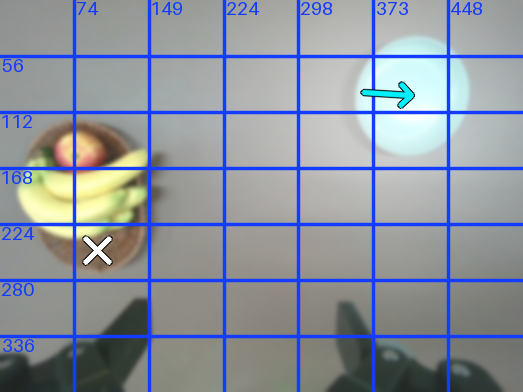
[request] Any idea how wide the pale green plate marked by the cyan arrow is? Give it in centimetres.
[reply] 19.9 centimetres.
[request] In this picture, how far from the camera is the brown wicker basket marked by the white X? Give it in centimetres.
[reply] 60.3 centimetres.
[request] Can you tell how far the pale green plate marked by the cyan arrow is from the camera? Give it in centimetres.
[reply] 56.6 centimetres.
